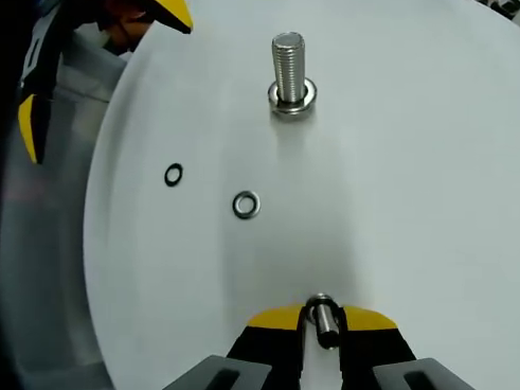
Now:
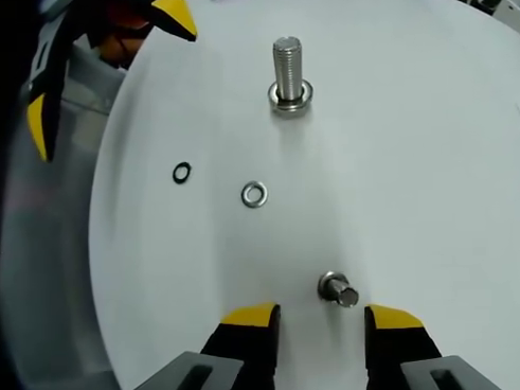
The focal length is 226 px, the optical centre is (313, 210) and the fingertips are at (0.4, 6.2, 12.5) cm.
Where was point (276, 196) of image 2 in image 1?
[271, 207]
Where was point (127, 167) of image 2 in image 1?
[122, 164]
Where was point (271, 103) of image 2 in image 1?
[271, 103]
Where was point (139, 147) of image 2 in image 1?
[135, 143]
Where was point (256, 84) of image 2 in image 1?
[258, 80]
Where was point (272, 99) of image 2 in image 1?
[272, 99]
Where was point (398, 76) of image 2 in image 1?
[413, 79]
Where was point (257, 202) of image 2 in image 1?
[249, 213]
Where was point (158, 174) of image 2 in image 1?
[152, 173]
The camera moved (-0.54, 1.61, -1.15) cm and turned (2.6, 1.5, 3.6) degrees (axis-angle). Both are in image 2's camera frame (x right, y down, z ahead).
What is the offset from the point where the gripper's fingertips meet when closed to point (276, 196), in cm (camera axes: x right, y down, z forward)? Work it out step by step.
In image 1: (271, 207)
Lens distortion: small
Corrected for the turn = (271, 207) rotated by (-2.6, -1.5, -3.6) degrees = (265, 220)
Disparity in y = 220 − 196 = 24 px
Pixels from centre = 220 − 210 = 10 px
Depth = (focal length × move down − pixels from centre × move ahead) ÷ disparity = (226 × 1.61 − 10 × (-1.15)) ÷ 24 = (363.86 − (-11.5)) ÷ 24 = 375.36 ÷ 24 = 15.6 cm
Right of the camera = (x − centre x) × depth ÷ focal length = (276 − 313) × 15.6 ÷ 226 = -2.6 cm
Down from the camera = (y − centre y) × depth ÷ focal length = (196 − 210) × 15.6 ÷ 226 = -1.0 cm
Offset = (right, down, depth) − fingertips = (-2.6, -1.0, 15.6) − (0.4, 6.2, 12.5) = (-3.0, -7.2, 3.1) cm
Would the fingertips close on that exact spot? no
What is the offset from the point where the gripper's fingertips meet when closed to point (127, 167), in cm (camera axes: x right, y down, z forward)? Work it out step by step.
In image 1: (122, 164)
Lens distortion: too large to triangulate
Depth ≈ 16.0 cm
Right of the camera ≈ -17.9 cm
Down from the camera ≈ -4.1 cm
Offset = (right, down, depth) − fingertips = (-17.9, -4.1, 16.0) − (0.4, 6.2, 12.5) = (-18.3, -10.3, 3.5) cm
Would the fingertips close on that exact spot? no
